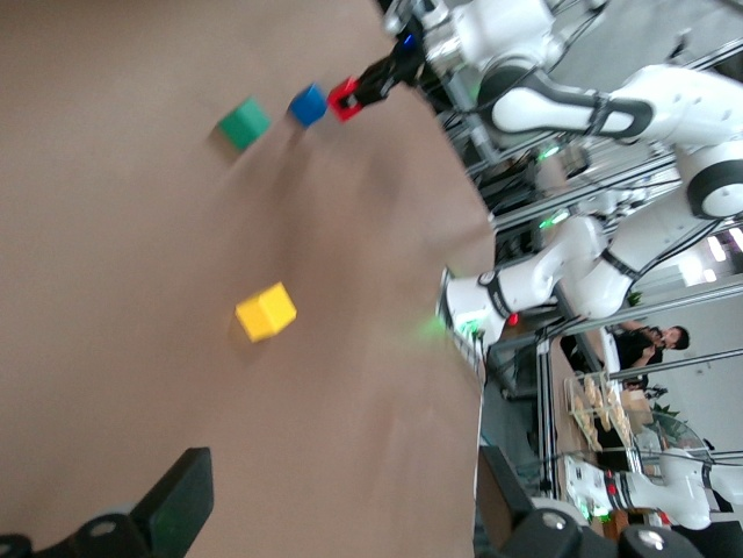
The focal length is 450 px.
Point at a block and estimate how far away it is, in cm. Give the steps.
Position in the image: (267, 313)
Edges: (243, 326), (291, 301)
Size in the image = √((291 - 243)² + (326 - 301)²) = 54 px
True size ≈ 7.1 cm
Distance from the camera = focal length × true size / size in the image = 450 × 7.1 / 54 = 59.2 cm
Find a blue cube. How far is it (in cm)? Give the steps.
Position in the image: (308, 107)
Edges: (295, 117), (324, 94)
Size in the image = √((324 - 295)² + (117 - 94)²) = 37 px
True size ≈ 6.9 cm
Distance from the camera = focal length × true size / size in the image = 450 × 6.9 / 37 = 83.9 cm
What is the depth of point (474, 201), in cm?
171.4
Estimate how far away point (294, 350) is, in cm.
66.3
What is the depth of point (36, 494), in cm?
36.5
